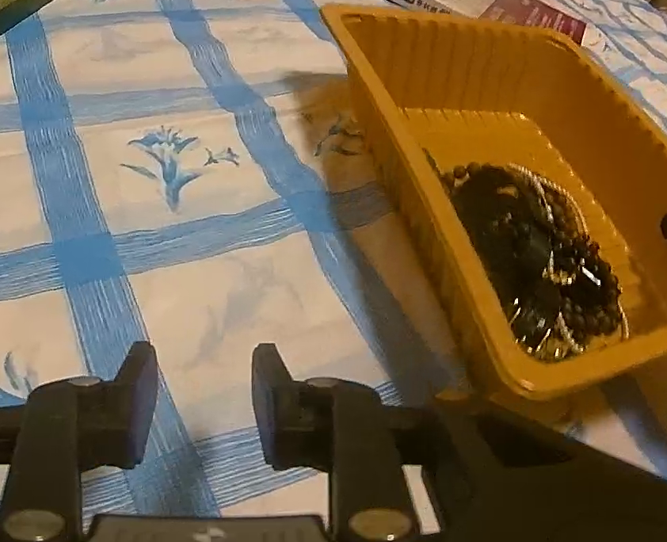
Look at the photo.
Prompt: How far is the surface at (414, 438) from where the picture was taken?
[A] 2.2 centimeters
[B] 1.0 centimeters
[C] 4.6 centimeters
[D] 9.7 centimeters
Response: D

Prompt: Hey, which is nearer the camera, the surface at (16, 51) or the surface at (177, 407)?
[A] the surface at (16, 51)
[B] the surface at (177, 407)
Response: B

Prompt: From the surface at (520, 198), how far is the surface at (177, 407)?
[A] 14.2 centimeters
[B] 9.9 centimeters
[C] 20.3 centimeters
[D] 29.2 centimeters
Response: C

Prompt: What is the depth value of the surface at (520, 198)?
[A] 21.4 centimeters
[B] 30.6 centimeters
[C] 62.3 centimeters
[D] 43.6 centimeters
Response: B

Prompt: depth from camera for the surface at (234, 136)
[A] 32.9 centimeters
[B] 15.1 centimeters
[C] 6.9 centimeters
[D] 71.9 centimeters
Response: A

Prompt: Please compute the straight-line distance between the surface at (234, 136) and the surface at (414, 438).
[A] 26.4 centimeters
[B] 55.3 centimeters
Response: A

